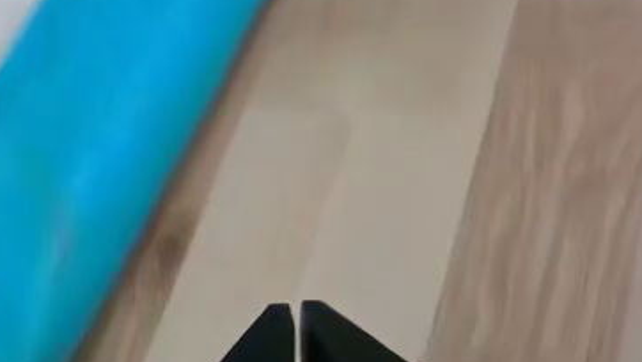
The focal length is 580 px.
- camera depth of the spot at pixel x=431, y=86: 21 cm
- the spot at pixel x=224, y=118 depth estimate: 22 cm
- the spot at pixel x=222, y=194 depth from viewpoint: 21 cm
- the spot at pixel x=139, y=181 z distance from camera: 20 cm
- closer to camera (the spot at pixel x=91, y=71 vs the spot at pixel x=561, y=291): The spot at pixel x=561, y=291
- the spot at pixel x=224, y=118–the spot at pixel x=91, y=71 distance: 5 cm
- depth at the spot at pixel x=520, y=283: 17 cm
